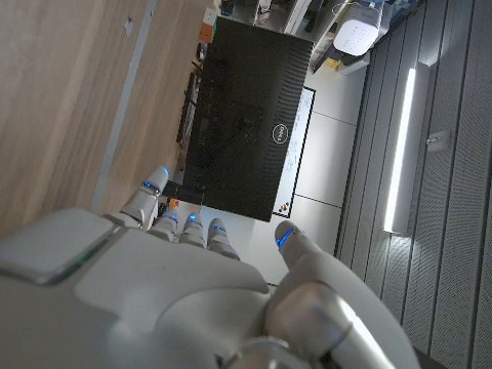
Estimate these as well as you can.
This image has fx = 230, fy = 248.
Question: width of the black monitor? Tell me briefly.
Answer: In reality, the black monitor is 35.0 cm wide.

